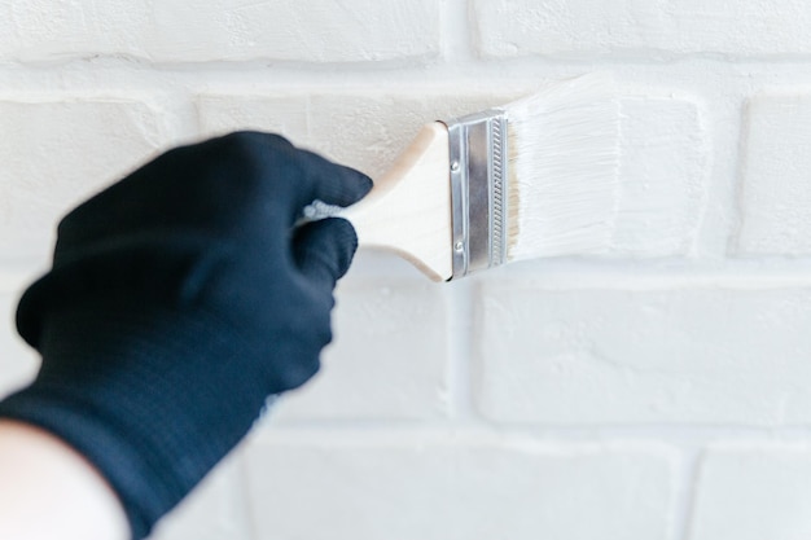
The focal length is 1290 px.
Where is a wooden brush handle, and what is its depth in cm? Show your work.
Location: (412, 206)
Endpoints: (404, 258), (425, 126)
Span in the image = sqrt((425 - 404)^2 + (258 - 126)^2) = 134 px
Actual span ≈ 5.3 cm
Distance = focal length * actual span / span in the image = 1290 * 5.3 / 134 = 51.0 cm
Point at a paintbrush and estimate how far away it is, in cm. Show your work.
Location: (500, 185)
Endpoints: (308, 216), (617, 141)
Span in the image = sqrt((617 - 308)^2 + (216 - 141)^2) = 318 px
Actual span ≈ 13.2 cm
Distance = focal length * actual span / span in the image = 1290 * 13.2 / 318 = 53.5 cm
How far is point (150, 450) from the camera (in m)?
0.41
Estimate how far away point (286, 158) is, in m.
0.47
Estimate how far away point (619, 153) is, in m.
0.56
